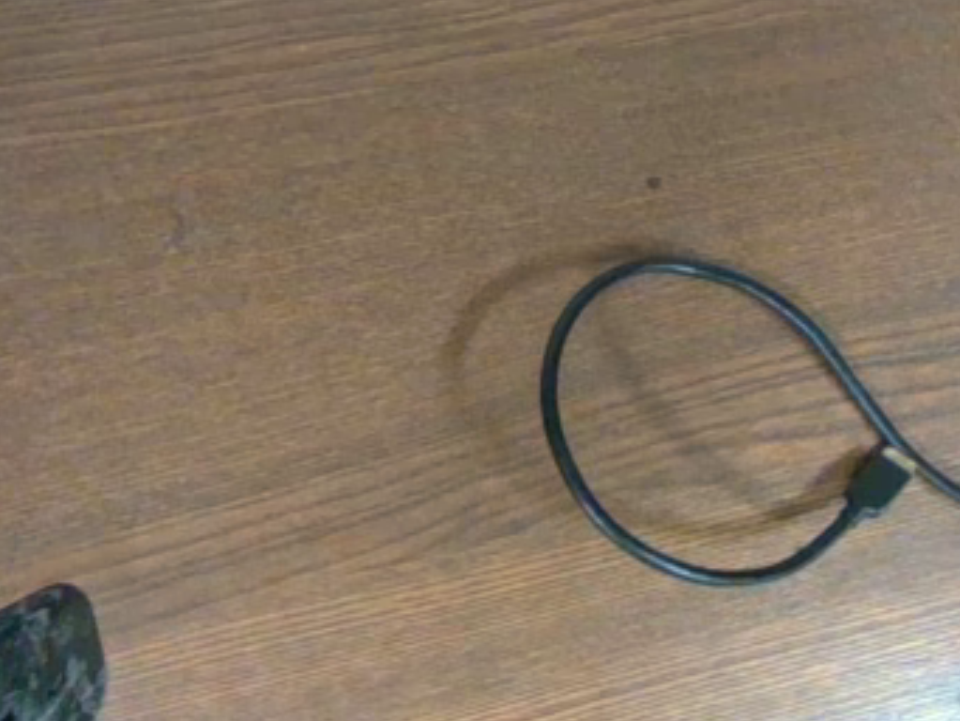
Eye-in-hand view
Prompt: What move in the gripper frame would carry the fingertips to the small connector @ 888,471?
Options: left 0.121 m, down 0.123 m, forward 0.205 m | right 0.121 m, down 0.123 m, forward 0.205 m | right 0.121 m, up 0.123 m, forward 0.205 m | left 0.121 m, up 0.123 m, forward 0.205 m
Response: right 0.121 m, down 0.123 m, forward 0.205 m

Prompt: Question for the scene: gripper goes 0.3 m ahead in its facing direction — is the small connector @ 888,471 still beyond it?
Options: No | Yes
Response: No

